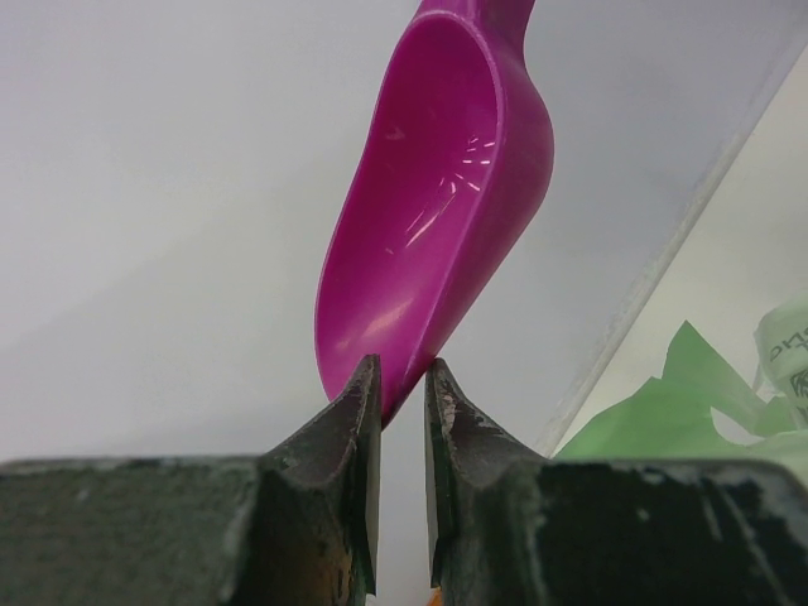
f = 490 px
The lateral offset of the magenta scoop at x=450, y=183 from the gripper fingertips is fifteen millimetres to the right.
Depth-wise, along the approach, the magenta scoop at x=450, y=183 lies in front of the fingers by fifty-three millimetres.
